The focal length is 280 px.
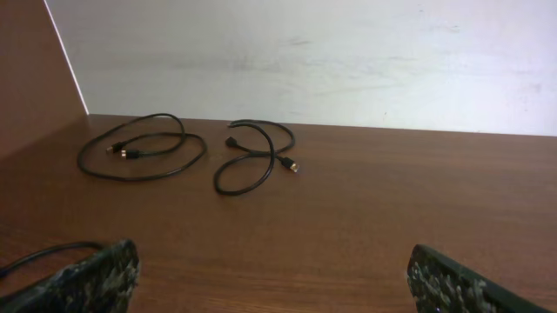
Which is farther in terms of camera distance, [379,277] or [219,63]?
[219,63]

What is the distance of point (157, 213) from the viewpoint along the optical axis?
1.218 feet

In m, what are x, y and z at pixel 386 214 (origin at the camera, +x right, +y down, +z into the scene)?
(0.141, 0.075, 0.371)

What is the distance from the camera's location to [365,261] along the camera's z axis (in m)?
0.306

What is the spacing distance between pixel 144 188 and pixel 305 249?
258 millimetres

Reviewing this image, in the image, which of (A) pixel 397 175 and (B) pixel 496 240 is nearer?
(B) pixel 496 240

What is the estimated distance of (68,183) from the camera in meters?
0.431

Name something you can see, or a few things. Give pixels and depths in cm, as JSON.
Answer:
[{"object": "pale wall", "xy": [349, 52], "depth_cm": 54.7}]

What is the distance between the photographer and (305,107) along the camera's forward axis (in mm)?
612

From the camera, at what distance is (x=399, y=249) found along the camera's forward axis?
0.320m

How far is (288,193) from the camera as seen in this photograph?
16.08 inches

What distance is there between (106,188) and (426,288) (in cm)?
45.1

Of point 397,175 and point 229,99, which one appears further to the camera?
point 229,99

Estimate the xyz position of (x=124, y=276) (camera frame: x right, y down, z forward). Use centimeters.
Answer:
(-4.8, 3.7, 8.6)

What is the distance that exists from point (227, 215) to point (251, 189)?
0.193ft

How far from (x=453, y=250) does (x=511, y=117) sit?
0.412 metres

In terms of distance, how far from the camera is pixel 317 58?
561 millimetres

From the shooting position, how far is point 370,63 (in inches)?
21.70
